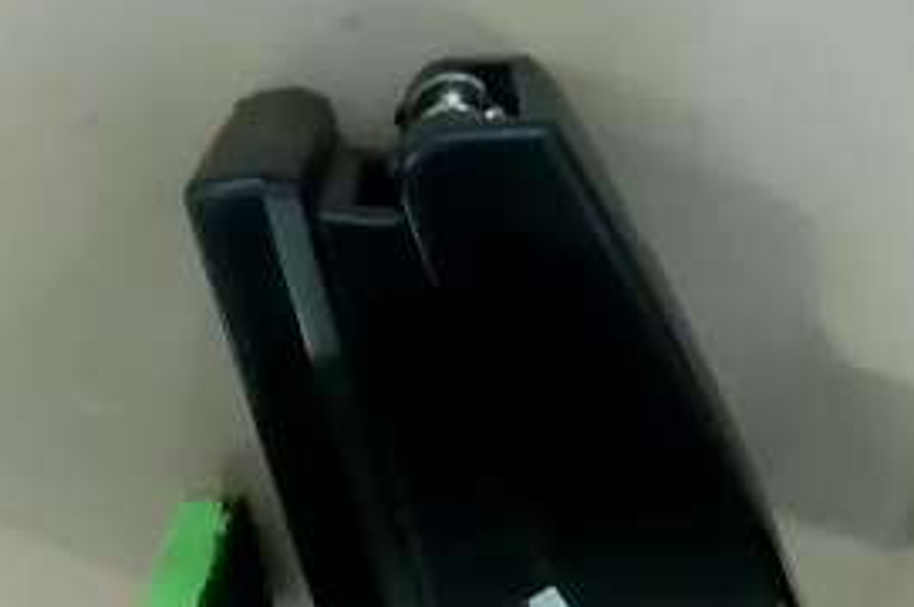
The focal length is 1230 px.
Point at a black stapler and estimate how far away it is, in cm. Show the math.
Pixel: (497, 433)
Endpoints: (312, 586), (733, 432)
Span in pixels = √((733 - 312)² + (586 - 432)²) = 448 px
Actual span ≈ 4.5 cm
Distance = focal length × actual span / span in pixels = 1230 × 4.5 / 448 = 12.4 cm
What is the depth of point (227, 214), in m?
0.11
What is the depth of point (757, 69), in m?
0.13
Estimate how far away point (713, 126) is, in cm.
13.2
